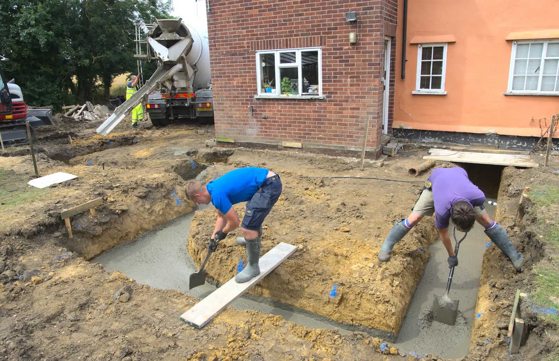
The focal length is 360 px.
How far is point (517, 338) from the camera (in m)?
2.939
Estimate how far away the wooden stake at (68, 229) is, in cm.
557.4
